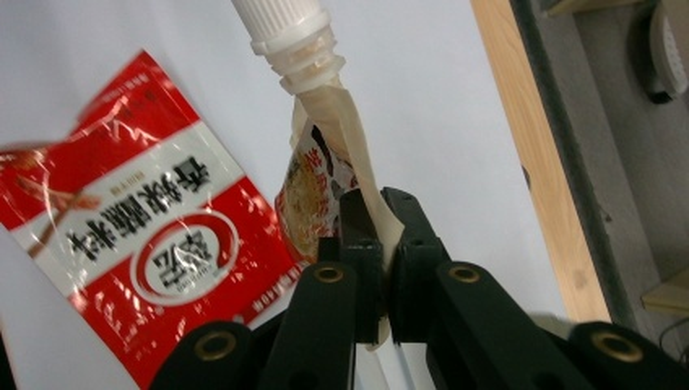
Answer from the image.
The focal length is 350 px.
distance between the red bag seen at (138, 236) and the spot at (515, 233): 38 cm
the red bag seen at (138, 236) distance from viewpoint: 27 cm
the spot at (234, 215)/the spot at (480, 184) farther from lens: the spot at (480, 184)
